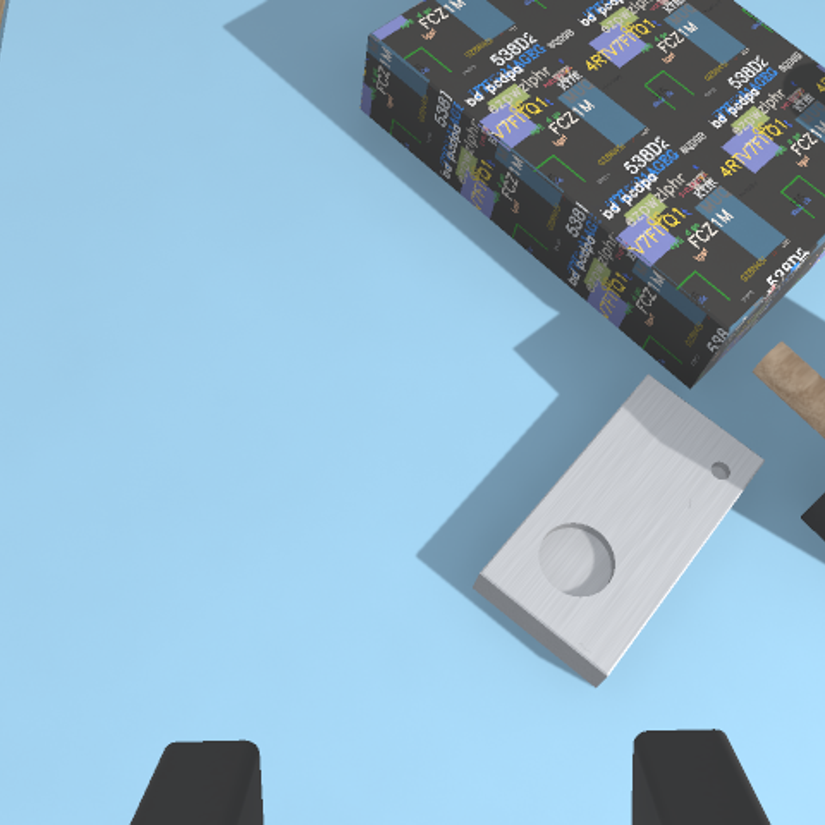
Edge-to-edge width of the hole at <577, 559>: 2cm
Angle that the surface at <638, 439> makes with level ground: 0°
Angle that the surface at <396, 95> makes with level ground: 90°
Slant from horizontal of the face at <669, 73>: 0°
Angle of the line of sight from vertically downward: 29°
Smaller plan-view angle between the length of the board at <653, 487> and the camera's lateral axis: 51°
